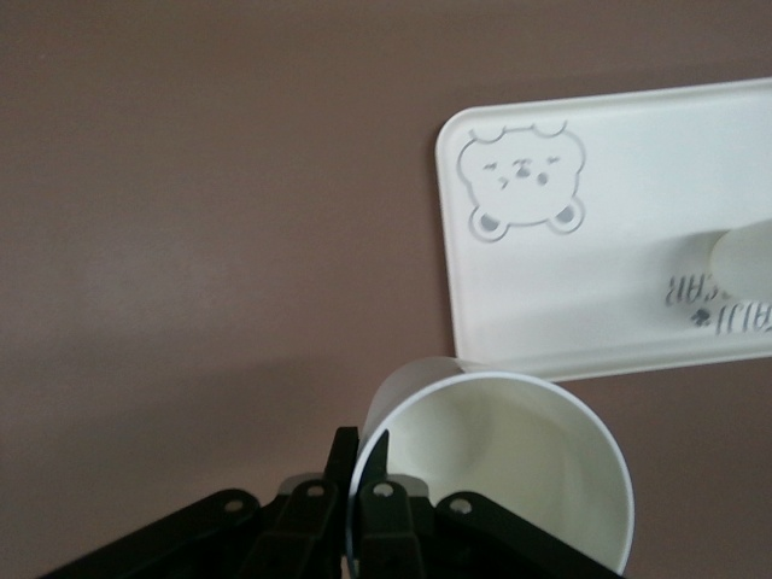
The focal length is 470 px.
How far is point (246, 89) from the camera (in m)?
0.367
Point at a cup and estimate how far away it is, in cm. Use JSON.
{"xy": [508, 437], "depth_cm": 19.9}
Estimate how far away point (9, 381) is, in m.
0.372
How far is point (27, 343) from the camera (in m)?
0.371
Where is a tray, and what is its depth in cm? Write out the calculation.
Pixel: (588, 205)
Edge pixels: (601, 97), (629, 372)
Size in the image = sqrt((629 - 601)**2 + (372 - 97)**2) = 276 px
Physical size ~ 22.5 cm
Depth = focal length * physical size / size in the image = 470 * 22.5 / 276 = 38.3 cm
